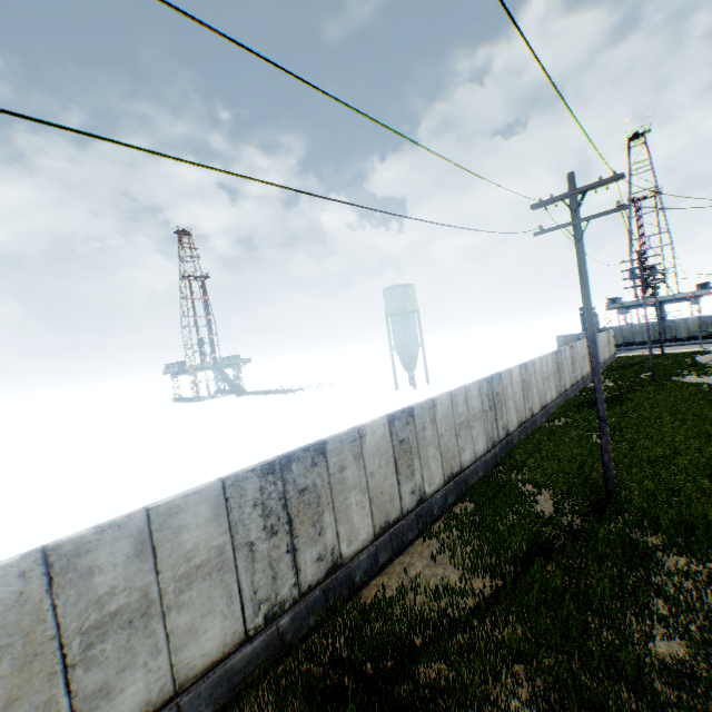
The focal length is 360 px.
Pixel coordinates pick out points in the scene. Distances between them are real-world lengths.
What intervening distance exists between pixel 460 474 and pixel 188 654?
9.45m

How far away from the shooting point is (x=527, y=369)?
62.4ft

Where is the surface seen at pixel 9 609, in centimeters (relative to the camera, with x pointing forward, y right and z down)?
(431, -420, 307)

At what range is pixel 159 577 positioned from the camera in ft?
18.1

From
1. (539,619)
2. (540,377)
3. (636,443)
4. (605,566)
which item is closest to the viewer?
(539,619)

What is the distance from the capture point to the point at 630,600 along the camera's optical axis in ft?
22.8

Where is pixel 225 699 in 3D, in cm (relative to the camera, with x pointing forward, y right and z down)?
(602, -221, 581)

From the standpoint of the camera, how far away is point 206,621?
19.5 ft

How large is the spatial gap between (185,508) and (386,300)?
130 ft

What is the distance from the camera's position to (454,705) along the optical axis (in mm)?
5426

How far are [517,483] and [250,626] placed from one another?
1002 cm

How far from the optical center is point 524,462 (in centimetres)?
1433

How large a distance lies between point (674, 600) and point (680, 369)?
1256 inches

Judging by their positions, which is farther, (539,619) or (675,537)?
(675,537)

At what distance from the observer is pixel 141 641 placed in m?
5.27

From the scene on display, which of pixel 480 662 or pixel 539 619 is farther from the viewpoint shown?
pixel 539 619

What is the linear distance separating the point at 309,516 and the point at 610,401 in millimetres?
21799

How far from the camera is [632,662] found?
18.1ft

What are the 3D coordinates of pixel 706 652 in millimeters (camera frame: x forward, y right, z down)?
(5805, 5723, 4834)

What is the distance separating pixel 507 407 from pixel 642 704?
1191 centimetres

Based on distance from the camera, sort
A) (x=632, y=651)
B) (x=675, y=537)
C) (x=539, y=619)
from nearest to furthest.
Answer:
1. (x=632, y=651)
2. (x=539, y=619)
3. (x=675, y=537)

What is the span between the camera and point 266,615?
22.1ft

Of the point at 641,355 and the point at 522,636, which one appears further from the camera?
the point at 641,355
